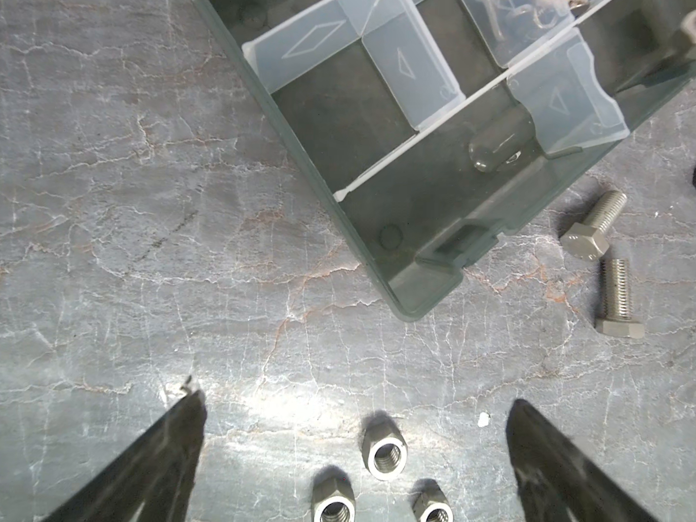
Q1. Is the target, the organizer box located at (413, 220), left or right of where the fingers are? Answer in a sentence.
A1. I'm going with right.

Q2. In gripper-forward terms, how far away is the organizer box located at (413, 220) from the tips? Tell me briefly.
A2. 12.2 cm more.

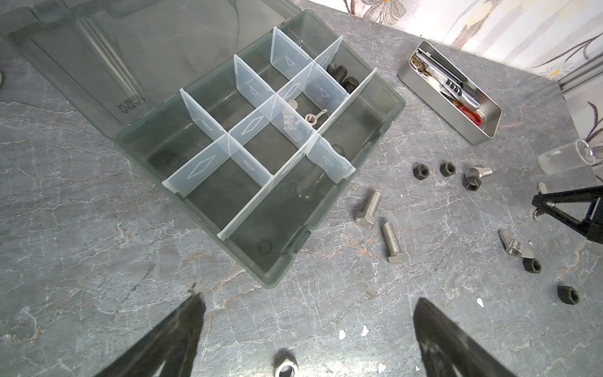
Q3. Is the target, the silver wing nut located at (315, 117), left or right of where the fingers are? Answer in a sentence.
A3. I'm going with right.

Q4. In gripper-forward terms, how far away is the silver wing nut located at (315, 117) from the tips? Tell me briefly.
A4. 24.0 cm more.

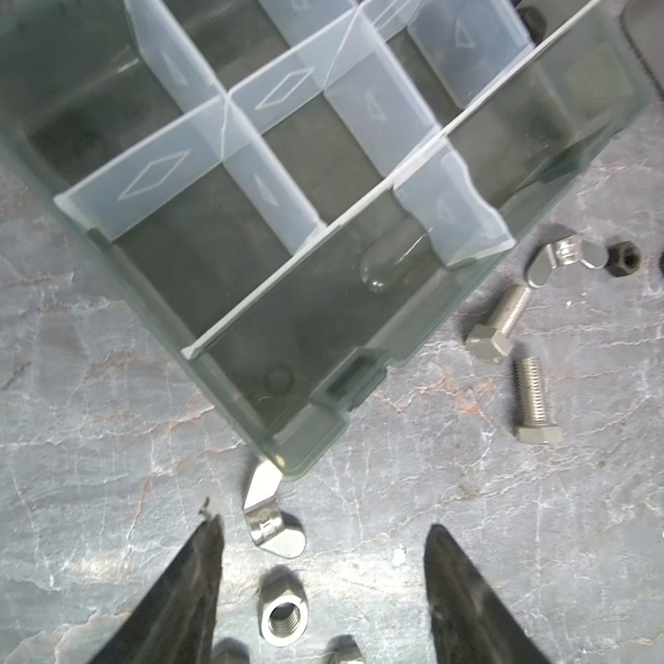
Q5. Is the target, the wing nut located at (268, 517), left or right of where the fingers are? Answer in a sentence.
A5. I'm going with left.

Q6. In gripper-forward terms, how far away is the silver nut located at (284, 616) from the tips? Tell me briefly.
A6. 4.9 cm more.

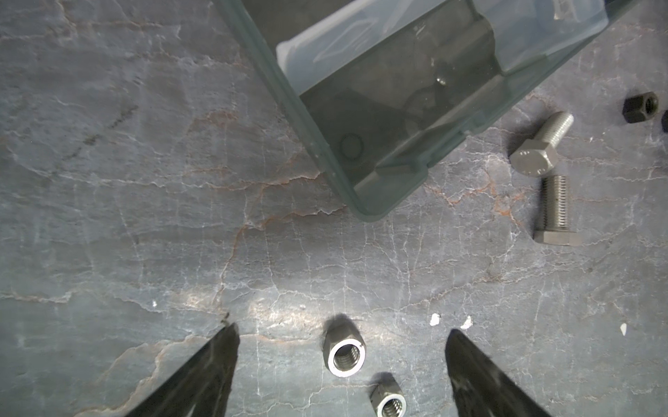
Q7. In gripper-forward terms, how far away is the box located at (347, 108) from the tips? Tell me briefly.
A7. 8.8 cm more.

